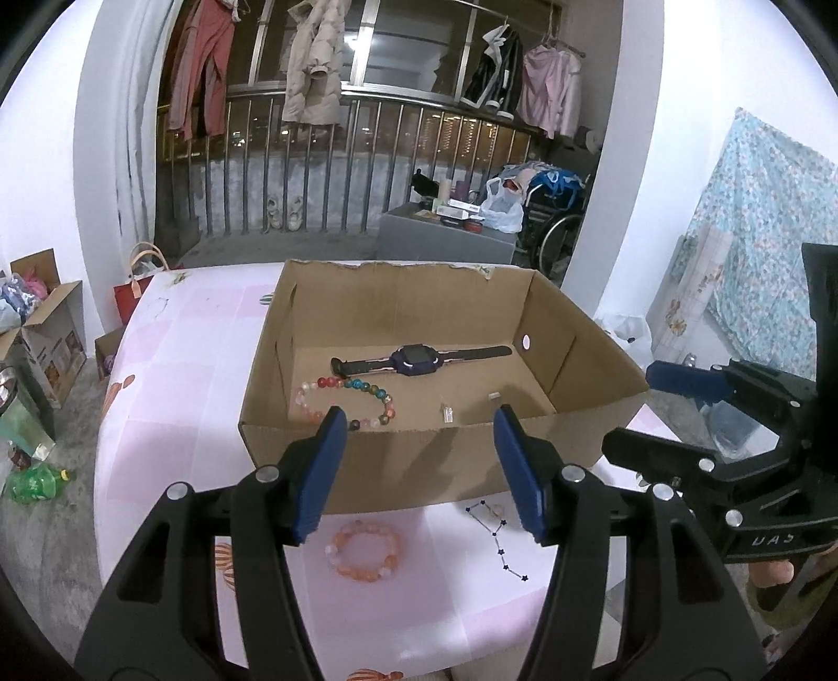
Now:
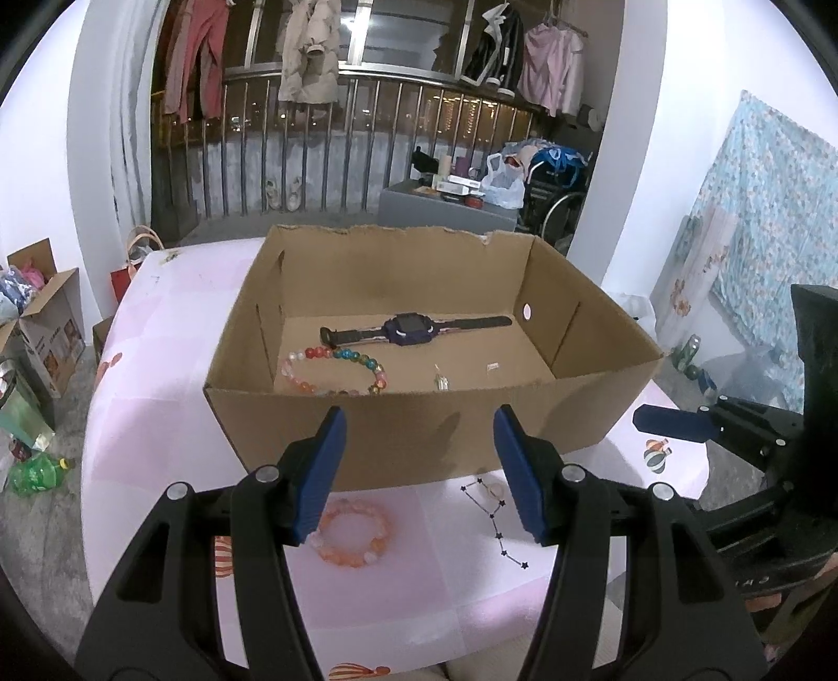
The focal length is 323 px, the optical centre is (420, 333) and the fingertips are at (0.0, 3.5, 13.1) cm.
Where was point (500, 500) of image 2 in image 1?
[502, 519]
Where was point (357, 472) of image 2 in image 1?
[369, 494]
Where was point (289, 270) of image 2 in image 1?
[301, 302]
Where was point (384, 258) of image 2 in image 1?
[392, 292]
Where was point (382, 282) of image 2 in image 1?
[389, 315]
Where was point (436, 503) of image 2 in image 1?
[442, 523]
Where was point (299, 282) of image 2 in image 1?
[310, 314]
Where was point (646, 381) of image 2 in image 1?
[637, 409]
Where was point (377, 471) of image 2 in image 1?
[390, 496]
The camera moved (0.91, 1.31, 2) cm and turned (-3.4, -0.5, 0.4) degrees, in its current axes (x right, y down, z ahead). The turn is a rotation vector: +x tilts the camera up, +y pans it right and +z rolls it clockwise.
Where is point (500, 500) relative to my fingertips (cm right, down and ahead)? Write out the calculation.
Same point in image 1: (502, 519)
Lens distortion: too large to triangulate
Estimated depth ≈ 21.3 cm
Right of the camera ≈ 6.0 cm
Down from the camera ≈ 12.5 cm
From the fingertips = (right, down, depth) − fingertips = (6.0, 12.5, 21.3) − (0.0, 3.5, 13.1) = (6.0, 9.0, 8.2) cm
Would the fingertips close on that exact spot? no
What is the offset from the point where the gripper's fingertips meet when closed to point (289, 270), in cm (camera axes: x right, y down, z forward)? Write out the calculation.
Same point in image 1: (301, 302)
Lens distortion: too large to triangulate
Estimated depth ≈ 30.9 cm
Right of the camera ≈ -13.5 cm
Down from the camera ≈ -6.6 cm
From the fingertips = (right, down, depth) − fingertips = (-13.5, -6.6, 30.9) − (0.0, 3.5, 13.1) = (-13.5, -10.1, 17.8) cm
Would the fingertips close on that exact spot? no
